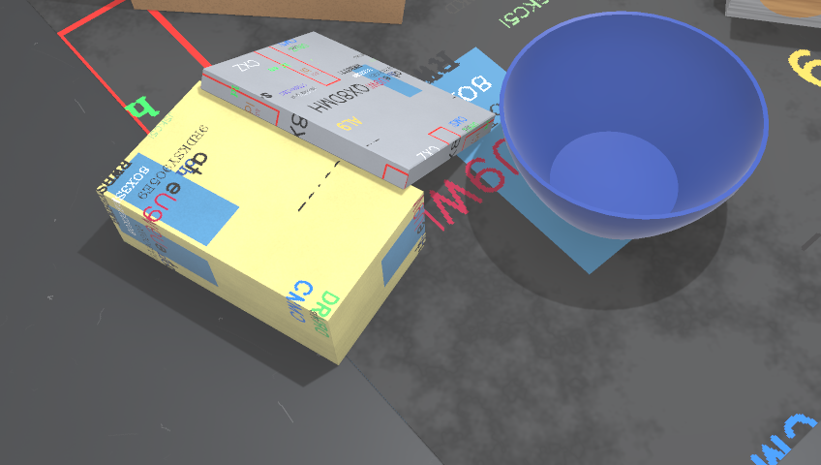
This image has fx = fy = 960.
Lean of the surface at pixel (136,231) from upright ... 0°
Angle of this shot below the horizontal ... 58°
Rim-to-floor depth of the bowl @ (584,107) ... 5.2 cm
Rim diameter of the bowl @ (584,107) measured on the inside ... 10.3 cm
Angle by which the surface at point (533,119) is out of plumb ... 27°
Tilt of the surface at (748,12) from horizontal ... 90°
